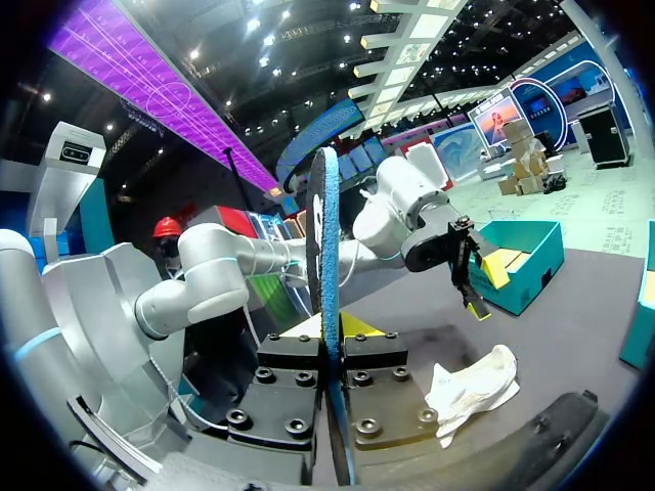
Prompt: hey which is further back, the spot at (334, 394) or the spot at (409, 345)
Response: The spot at (409, 345)

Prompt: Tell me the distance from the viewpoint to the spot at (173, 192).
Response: Roughly 588.7 centimeters

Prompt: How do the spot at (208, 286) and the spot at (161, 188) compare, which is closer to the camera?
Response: The spot at (208, 286)

